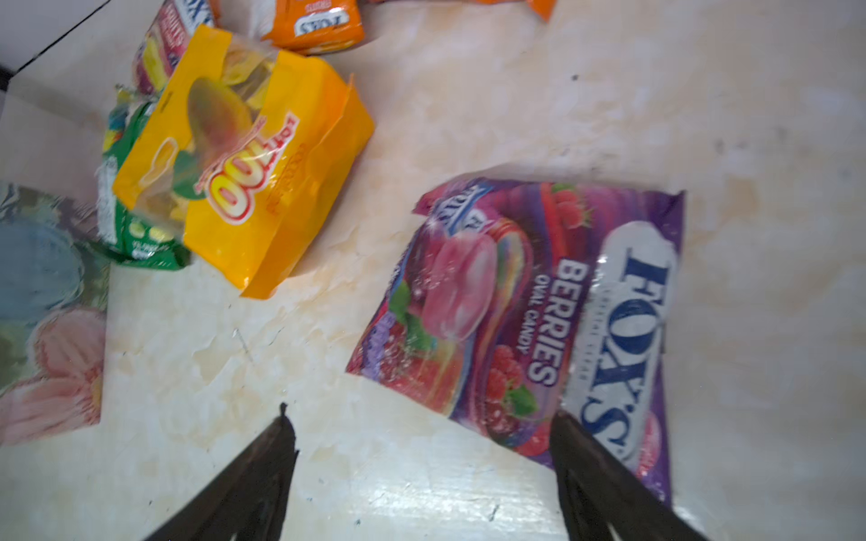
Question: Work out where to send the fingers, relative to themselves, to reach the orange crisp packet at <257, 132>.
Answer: 3.7 in to the left, 2.7 in up and 5.1 in forward

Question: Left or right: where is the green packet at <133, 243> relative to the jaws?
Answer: Left

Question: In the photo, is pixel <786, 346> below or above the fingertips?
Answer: Above

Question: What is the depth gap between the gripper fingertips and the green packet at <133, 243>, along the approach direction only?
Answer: 7.2 in

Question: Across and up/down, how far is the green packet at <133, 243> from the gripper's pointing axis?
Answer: 9.8 in to the left and 0.9 in down

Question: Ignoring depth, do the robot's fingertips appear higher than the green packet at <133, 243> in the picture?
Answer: No

